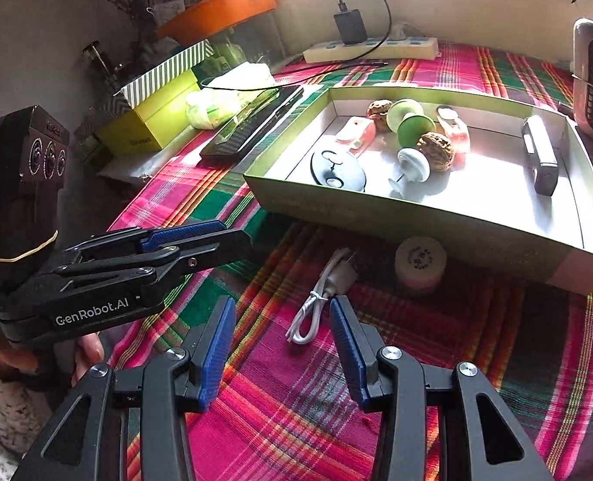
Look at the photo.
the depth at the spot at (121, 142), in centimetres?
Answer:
46.1 cm
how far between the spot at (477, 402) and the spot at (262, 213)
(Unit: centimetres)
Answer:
19.0 cm
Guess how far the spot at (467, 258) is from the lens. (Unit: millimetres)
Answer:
124 mm
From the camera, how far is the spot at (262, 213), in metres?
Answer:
0.210 m
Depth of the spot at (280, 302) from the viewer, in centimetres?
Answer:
15.6 cm
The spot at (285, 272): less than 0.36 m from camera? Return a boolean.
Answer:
True
